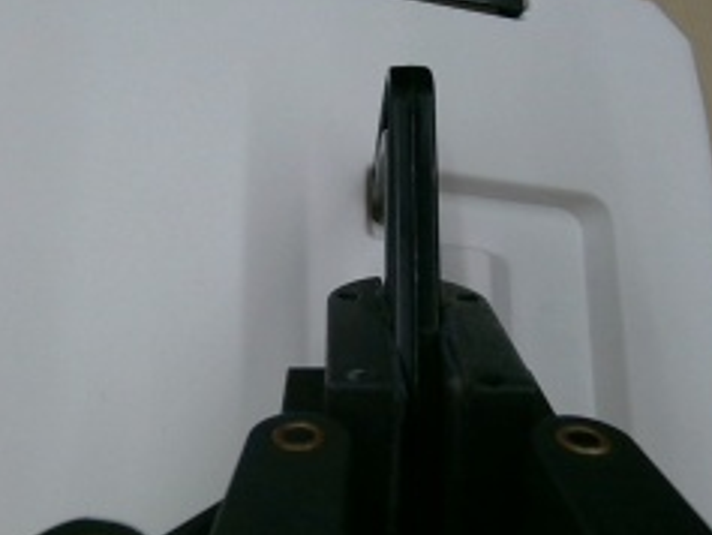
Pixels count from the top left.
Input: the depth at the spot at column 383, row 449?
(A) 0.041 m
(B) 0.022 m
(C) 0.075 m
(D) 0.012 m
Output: C
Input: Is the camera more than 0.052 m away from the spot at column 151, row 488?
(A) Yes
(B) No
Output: A
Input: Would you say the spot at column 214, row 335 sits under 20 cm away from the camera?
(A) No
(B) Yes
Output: B
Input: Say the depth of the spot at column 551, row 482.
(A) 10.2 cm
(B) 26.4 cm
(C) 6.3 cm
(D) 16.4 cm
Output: C
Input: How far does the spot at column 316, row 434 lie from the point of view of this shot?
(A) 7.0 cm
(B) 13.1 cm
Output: A
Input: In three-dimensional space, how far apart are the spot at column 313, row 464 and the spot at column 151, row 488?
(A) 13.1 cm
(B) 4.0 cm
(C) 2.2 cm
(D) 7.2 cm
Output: B
